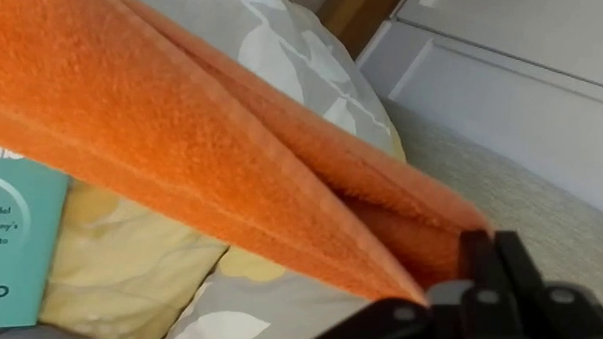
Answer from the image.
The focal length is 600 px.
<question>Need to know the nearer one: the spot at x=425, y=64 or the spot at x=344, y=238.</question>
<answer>The spot at x=344, y=238.</answer>
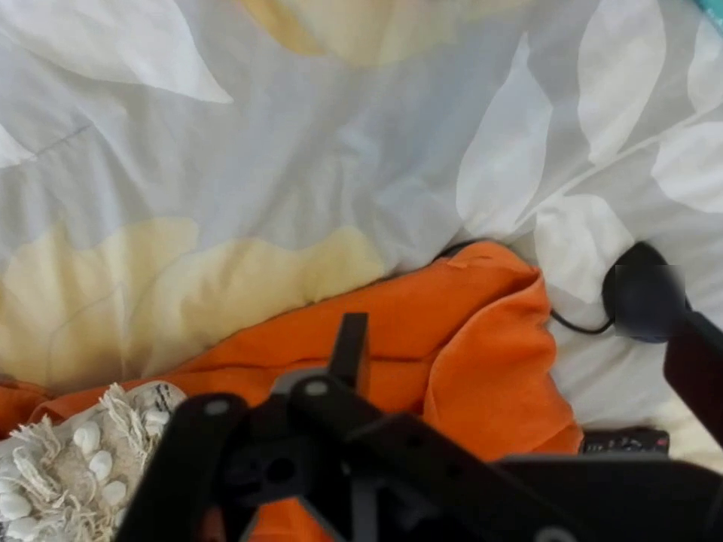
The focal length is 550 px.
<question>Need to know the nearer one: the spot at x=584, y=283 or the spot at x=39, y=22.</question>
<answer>The spot at x=39, y=22.</answer>
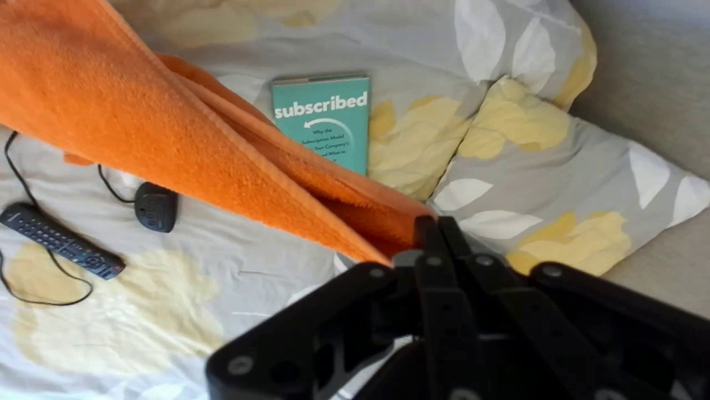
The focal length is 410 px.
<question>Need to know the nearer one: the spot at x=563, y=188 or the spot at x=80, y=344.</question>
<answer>The spot at x=563, y=188.</answer>
